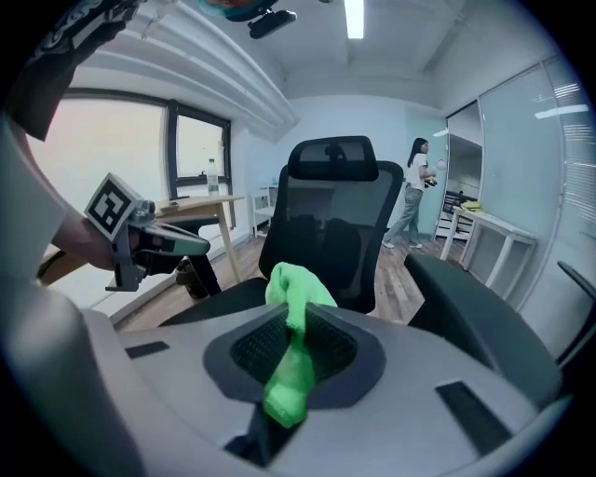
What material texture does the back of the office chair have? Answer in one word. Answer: Mesh
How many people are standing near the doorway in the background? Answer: One person
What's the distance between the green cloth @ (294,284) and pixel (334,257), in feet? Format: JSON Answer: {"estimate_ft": 1.3}
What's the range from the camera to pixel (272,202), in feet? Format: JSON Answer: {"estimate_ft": 7.6}
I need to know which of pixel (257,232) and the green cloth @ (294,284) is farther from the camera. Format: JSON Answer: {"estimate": "pixel (257,232)"}
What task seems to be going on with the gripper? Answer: Picking up or placing a cloth
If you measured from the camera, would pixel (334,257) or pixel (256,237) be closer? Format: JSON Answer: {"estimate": "pixel (334,257)"}
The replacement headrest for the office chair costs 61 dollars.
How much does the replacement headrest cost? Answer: The replacement headrest costs 61 dollars.
